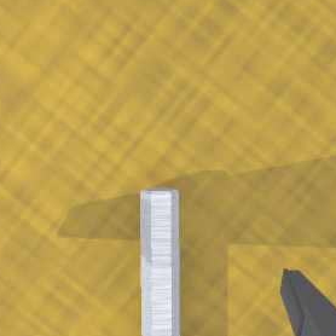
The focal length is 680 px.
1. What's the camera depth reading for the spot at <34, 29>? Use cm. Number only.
17.0
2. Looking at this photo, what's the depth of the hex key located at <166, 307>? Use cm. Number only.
17.1
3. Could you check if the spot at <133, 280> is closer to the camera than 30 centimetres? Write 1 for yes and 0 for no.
1
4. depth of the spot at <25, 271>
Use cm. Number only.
17.5
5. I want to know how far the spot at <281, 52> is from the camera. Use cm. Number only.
17.7
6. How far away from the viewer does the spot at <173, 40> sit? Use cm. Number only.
17.4
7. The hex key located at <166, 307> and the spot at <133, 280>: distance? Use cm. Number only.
1.2
